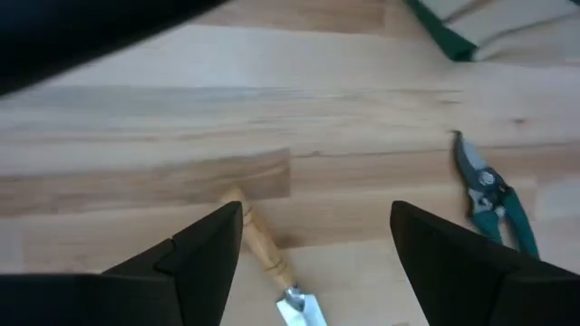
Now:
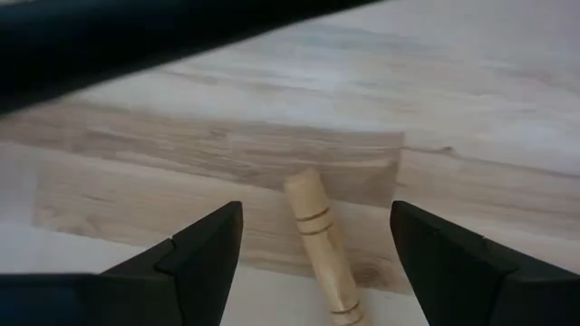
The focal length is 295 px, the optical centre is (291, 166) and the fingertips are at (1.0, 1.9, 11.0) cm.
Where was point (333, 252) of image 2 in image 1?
[259, 233]
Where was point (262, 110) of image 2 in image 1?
[191, 152]
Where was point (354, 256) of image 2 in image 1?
[273, 232]
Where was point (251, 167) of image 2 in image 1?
[192, 192]
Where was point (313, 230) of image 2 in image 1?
[247, 222]
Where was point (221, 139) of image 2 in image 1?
[166, 178]
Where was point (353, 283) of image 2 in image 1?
[275, 248]
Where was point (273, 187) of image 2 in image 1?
[211, 202]
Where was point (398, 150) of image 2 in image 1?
[287, 159]
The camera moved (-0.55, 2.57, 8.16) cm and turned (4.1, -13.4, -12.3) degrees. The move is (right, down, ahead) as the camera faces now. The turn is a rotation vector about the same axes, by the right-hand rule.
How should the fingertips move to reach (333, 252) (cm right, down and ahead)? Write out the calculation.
Same point in image 1: (259, 233)
Lens distortion: small
With the camera's turn undone = (259, 233) rotated by (-4.1, 13.4, 12.3) degrees = (312, 254)
Parallax in x = 312 − 333 = -21 px
Pixels from centre = 312 − 291 = 21 px
Depth = (focal length × move right − pixels from centre × move ahead) / parallax = (295 × (-0.55) − 21 × 8.16) / (-21) = (-162.25 − 171.36) / (-21) = -333.61 / (-21) = 15.9 cm
Right of the camera = (x − centre x) × depth / focal length = (333 − 291) × 15.9 / 295 = 2.3 cm
Down from the camera = (y − centre y) × depth / focal length = (252 − 166) × 15.9 / 295 = 4.6 cm
Offset = (right, down, depth) − fingertips = (2.3, 4.6, 15.9) − (1.0, 1.9, 11.0) = (1.3, 2.7, 4.9) cm
Between the fingers? no
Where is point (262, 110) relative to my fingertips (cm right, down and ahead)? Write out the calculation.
Same point in image 1: (191, 152)
Lens distortion: small
With the camera's turn undone = (191, 152) rotated by (-4.1, 13.4, 12.3) degrees = (266, 160)
Parallax in y = 160 − 110 = 50 px
Pixels from centre = 160 − 166 = -6 px
Depth = (focal length × move down − pixels from centre × move ahead) / parallax = (295 × 2.57 − (-6) × 8.16) / 50 = (758.15 − (-48.96)) / 50 = 807.11 / 50 = 16.1 cm
Right of the camera = (x − centre x) × depth / focal length = (262 − 291) × 16.1 / 295 = -1.6 cm
Down from the camera = (y − centre y) × depth / focal length = (110 − 166) × 16.1 / 295 = -3.1 cm
Offset = (right, down, depth) − fingertips = (-1.6, -3.1, 16.1) − (1.0, 1.9, 11.0) = (-2.6, -5.0, 5.1) cm
Between the fingers? no
